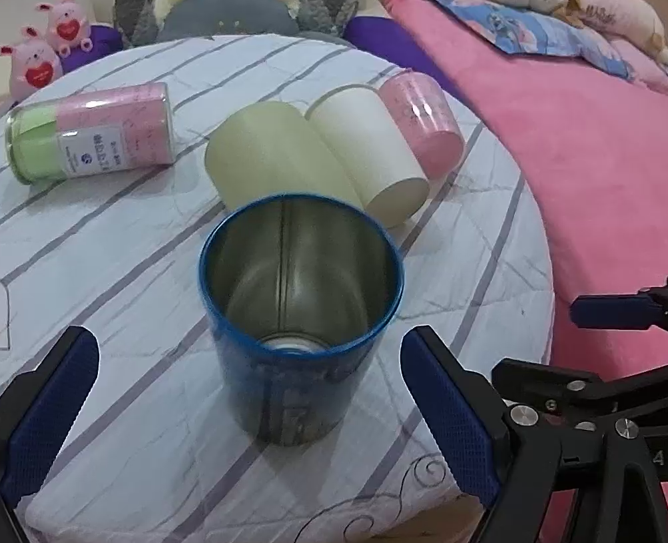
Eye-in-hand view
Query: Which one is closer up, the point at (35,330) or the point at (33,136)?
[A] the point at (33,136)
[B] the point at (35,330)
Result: B
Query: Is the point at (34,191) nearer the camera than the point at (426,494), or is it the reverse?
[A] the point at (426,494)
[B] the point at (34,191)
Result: A
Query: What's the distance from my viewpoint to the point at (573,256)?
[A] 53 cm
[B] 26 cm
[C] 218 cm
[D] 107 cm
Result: A
